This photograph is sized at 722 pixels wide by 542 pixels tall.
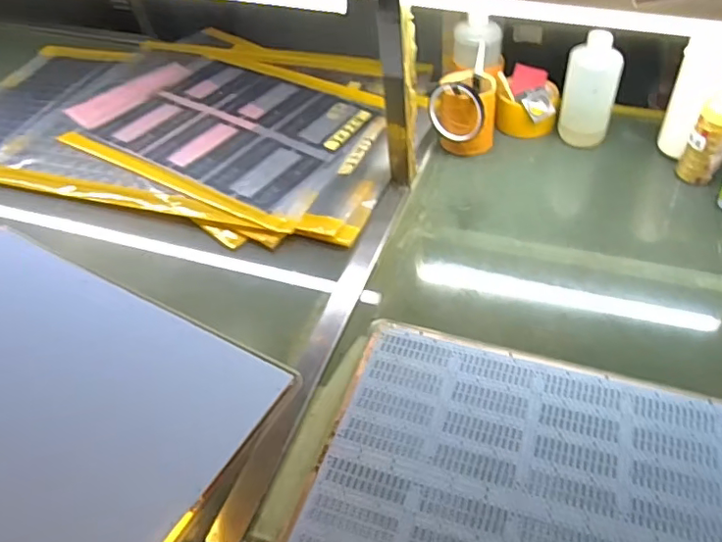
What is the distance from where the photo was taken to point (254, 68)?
101.1cm

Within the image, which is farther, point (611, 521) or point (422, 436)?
point (422, 436)

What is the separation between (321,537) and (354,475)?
57 millimetres

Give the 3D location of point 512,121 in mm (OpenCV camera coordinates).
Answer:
(234, -232, 808)

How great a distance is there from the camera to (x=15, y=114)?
98.3 centimetres

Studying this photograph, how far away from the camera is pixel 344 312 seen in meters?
0.650

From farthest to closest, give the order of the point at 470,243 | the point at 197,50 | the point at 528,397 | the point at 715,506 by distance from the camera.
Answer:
the point at 197,50 > the point at 470,243 > the point at 528,397 > the point at 715,506

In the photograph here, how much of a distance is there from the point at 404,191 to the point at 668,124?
1.327ft

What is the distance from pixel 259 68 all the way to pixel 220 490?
2.449 feet

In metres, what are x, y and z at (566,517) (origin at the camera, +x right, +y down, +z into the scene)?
(0.180, 0.213, 0.477)

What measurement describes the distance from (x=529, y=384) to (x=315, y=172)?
427 mm

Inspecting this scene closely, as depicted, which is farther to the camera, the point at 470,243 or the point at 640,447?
the point at 470,243

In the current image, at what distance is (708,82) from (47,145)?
0.977 meters

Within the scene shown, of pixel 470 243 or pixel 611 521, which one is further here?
pixel 470 243

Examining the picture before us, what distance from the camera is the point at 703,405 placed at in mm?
524

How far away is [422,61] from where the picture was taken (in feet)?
3.144

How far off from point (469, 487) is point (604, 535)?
119mm

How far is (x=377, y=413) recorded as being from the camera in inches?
21.95

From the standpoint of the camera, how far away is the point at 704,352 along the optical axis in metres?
0.570

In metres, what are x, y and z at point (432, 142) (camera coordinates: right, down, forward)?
(0.110, -0.198, 0.820)

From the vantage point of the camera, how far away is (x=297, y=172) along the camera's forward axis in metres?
0.800

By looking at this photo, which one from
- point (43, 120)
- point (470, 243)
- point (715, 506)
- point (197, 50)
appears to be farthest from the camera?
point (197, 50)

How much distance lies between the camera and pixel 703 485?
476mm
